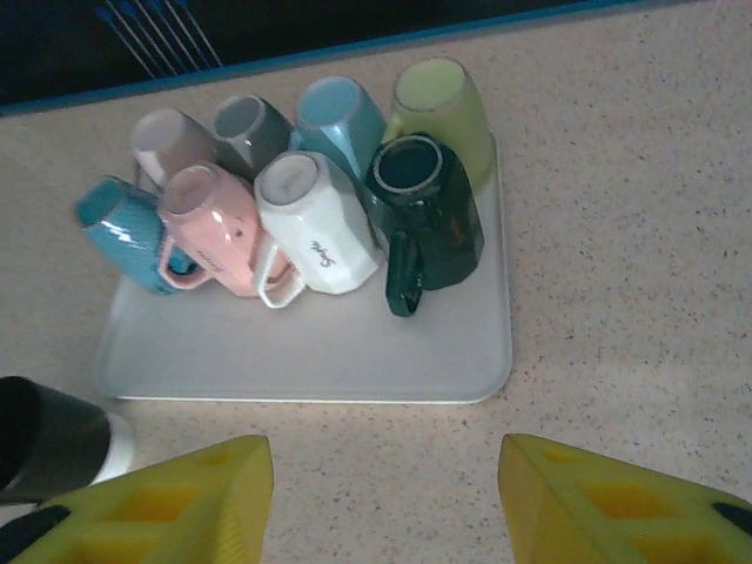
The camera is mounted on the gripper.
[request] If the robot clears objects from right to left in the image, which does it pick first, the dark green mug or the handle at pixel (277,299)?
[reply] The dark green mug.
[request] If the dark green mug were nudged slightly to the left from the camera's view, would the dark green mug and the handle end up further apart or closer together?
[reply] Closer together.
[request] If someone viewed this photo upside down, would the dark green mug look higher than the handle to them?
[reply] No.
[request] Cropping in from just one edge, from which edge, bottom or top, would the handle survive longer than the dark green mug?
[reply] Top.
